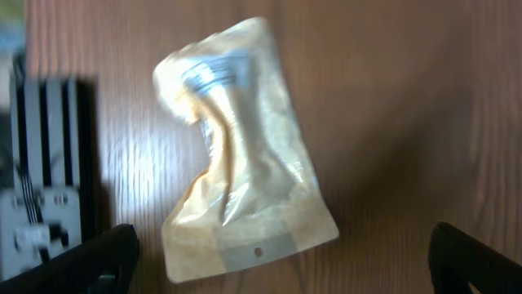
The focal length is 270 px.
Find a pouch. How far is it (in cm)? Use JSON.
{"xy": [241, 176], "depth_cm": 22.1}
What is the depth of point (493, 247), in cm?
27.4
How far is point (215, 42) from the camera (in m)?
0.241
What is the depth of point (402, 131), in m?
0.271
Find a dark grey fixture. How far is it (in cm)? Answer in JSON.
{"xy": [45, 176], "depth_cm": 23.7}
